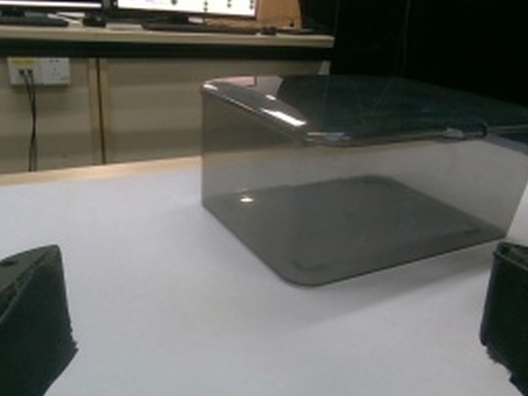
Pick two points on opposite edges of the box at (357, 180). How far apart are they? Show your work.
True size: about 25.2 cm
Edges: (203, 180), (526, 180)
Size in pixels = 526 - 203 = 323 px
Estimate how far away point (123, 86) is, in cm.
149.4
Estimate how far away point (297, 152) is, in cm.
25.7
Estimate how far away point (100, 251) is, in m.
0.318
